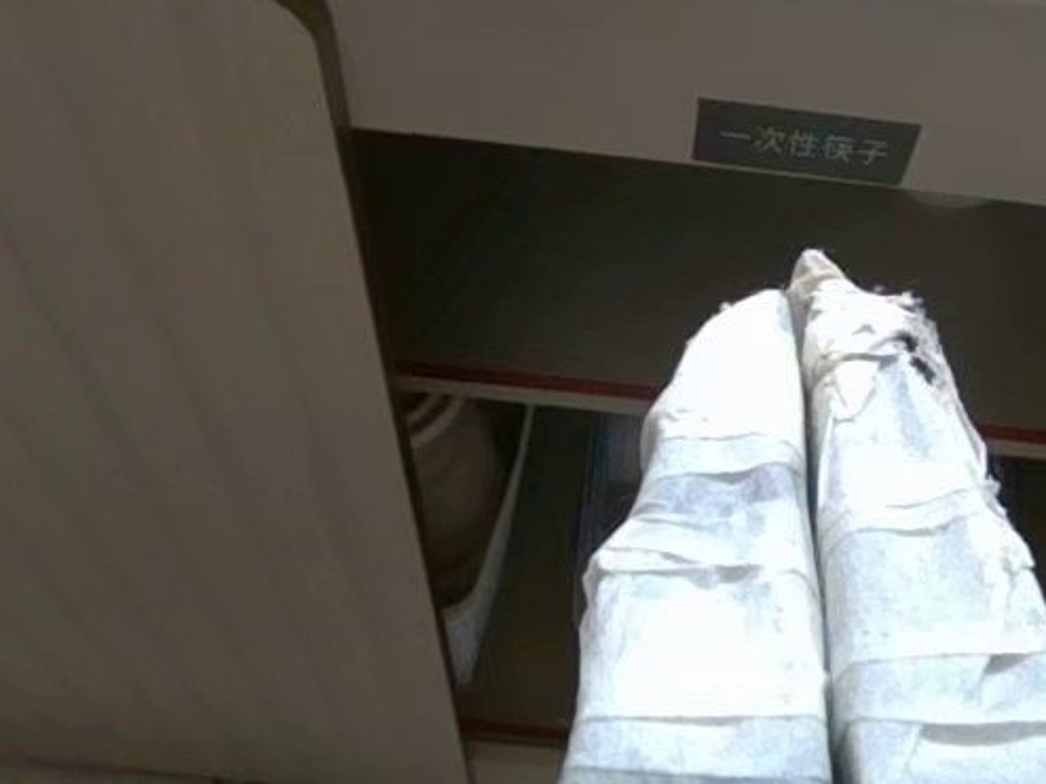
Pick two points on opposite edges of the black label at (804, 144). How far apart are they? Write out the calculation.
True size ≈ 6.9 cm
Endpoints: (693, 131), (912, 157)
Size in pixels = √((912 - 693)² + (157 - 131)²) = 221 px
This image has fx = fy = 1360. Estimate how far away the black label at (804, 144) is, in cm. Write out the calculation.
Depth = focal length · true size / size in pixels = 1360 · 6.9 / 221 = 42.5 cm
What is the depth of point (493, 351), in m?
0.774
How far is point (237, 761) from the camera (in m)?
1.032
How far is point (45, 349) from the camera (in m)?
0.530
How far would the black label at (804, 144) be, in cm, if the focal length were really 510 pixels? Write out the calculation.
Depth = focal length · true size / size in pixels = 510 · 6.9 / 221 = 15.9 cm
